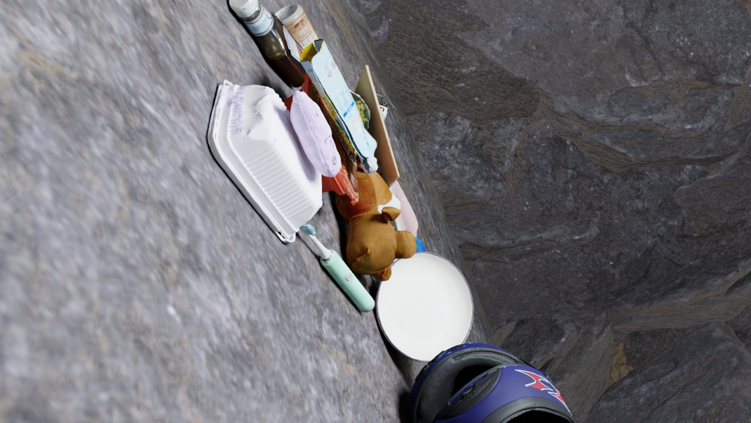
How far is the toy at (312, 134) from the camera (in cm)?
63.1
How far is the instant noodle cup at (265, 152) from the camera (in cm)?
62.5
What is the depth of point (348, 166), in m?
0.758
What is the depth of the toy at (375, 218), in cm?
88.8
